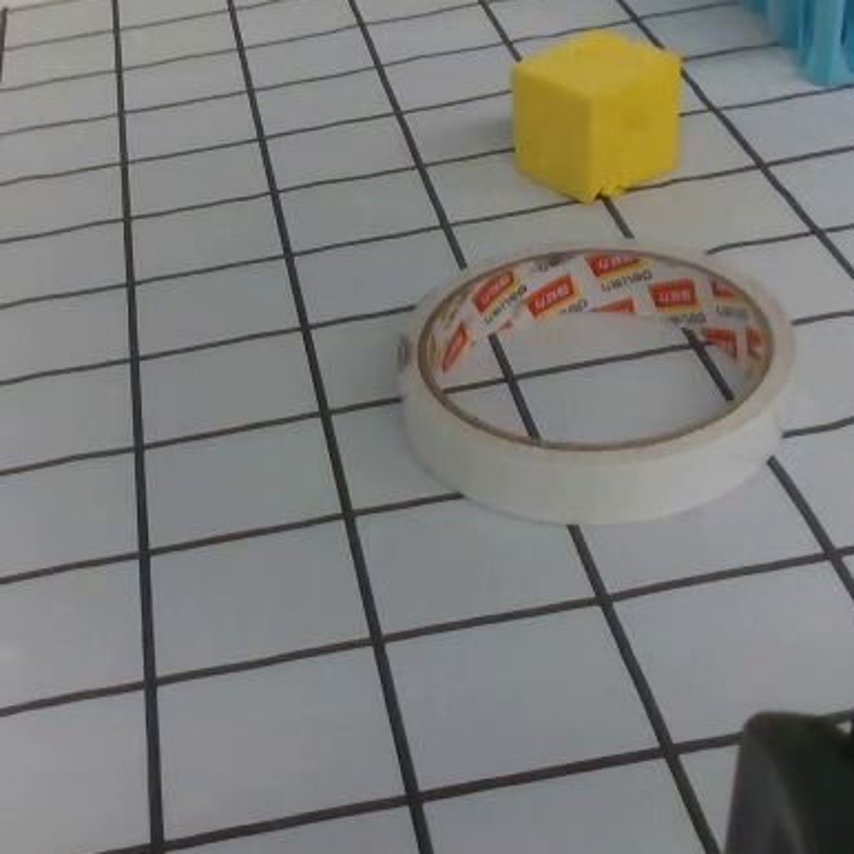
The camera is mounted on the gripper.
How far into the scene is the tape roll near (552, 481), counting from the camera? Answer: 0.309 metres
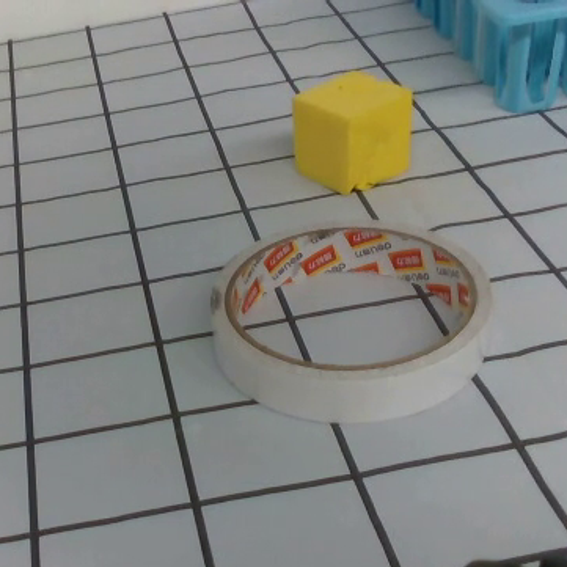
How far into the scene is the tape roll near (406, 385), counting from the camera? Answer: 0.305 metres
